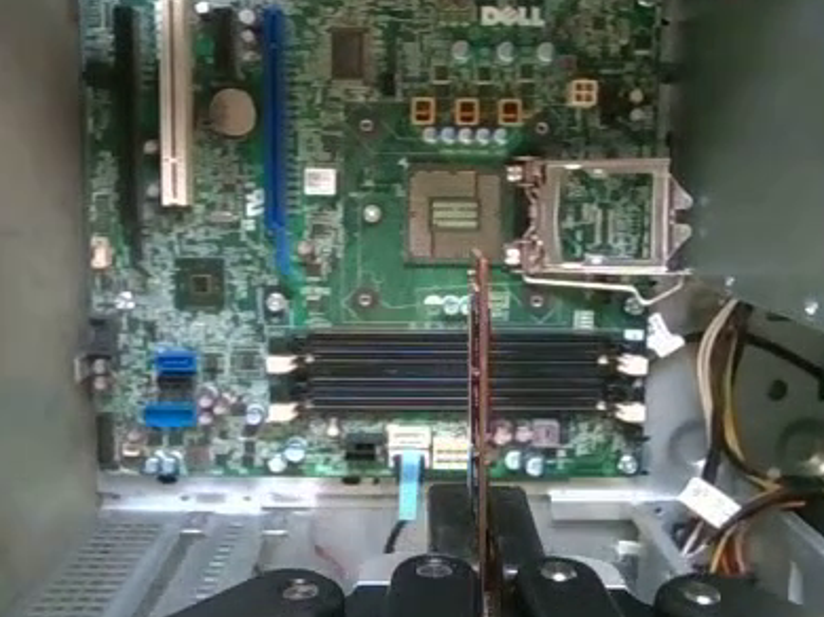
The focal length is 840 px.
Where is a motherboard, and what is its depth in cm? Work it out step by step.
Position in the image: (324, 125)
Edge pixels: (87, 192), (666, 192)
Size in pixels = 666 - 87 = 579 px
Real size ≈ 24.5 cm
Distance from the camera = focal length · real size / size in pixels = 840 · 24.5 / 579 = 35.5 cm
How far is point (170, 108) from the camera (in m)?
0.342
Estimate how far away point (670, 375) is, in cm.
38.2
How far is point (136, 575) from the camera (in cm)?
32.3
